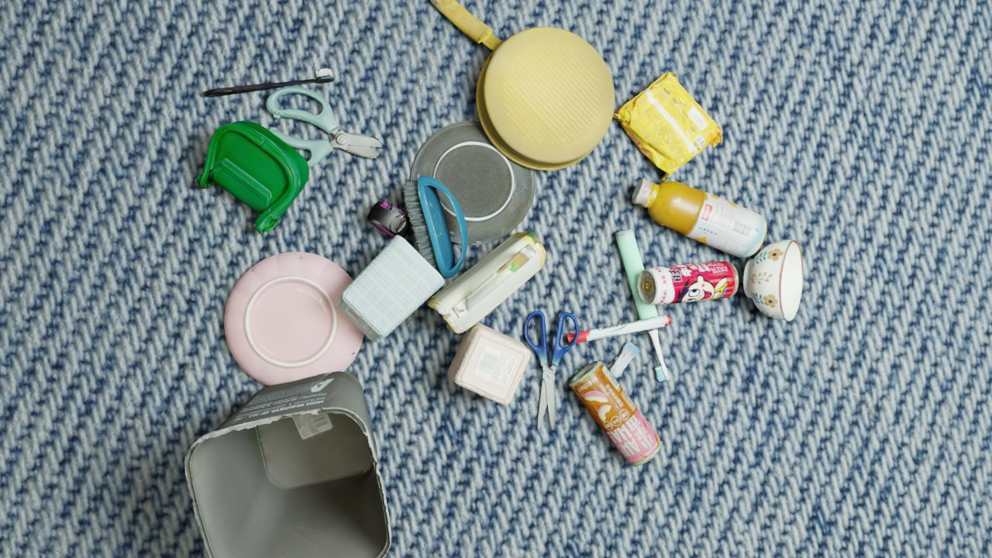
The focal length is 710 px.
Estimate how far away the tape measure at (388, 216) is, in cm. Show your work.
Edge pixels: (371, 207), (407, 231)
True size parallel to the image plane ≈ 5.9 cm
Size in pixels = √((407 − 371)² + (231 − 207)²) = 43 px
Depth = focal length × true size / size in pixels = 710 × 5.9 / 43 = 97.4 cm
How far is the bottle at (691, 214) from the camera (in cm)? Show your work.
Edge pixels: (634, 189), (763, 241)
True size parallel to the image plane ≈ 19.7 cm
Size in pixels = √((763 − 634)² + (241 − 189)²) = 139 px
Depth = focal length × true size / size in pixels = 710 × 19.7 / 139 = 100.6 cm
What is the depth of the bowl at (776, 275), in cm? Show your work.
Edge pixels: (788, 239), (788, 321)
True size parallel to the image plane ≈ 11.5 cm
Size in pixels = 321 − 239 = 82 px
Depth = focal length × true size / size in pixels = 710 × 11.5 / 82 = 99.6 cm
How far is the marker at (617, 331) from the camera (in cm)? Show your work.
Edge pixels: (565, 340), (671, 319)
True size parallel to the image plane ≈ 15.2 cm
Size in pixels = √((671 − 565)² + (340 − 319)²) = 108 px
Depth = focal length × true size / size in pixels = 710 × 15.2 / 108 = 99.9 cm
